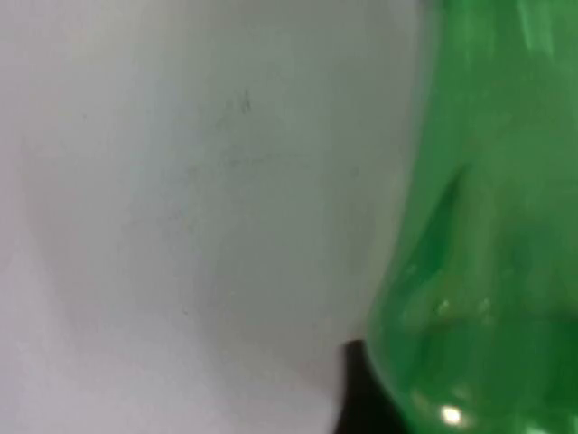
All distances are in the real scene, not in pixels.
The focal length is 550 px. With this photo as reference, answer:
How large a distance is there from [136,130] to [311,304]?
5.3 cm

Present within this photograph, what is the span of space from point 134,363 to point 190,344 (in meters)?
0.014

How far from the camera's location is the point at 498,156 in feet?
0.365

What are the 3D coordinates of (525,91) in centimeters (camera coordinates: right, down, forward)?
(4.6, -2.8, 10.9)

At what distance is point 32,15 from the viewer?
11.2 centimetres

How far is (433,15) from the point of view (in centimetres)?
10.9

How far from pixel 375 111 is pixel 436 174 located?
18mm

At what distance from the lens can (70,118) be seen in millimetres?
116

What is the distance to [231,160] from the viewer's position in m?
0.116

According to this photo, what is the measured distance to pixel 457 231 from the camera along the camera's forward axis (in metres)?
0.115

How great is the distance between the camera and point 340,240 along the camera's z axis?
0.385 ft

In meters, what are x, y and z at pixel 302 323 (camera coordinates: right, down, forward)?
(0.003, 0.020, 0.122)

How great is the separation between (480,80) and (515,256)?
36 mm

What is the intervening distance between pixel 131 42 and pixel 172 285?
0.169 ft

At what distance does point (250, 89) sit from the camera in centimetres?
11.3

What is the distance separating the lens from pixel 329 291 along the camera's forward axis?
0.393 ft

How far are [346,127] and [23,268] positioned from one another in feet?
0.254

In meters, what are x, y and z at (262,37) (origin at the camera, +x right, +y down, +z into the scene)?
(-0.005, -0.039, 0.111)
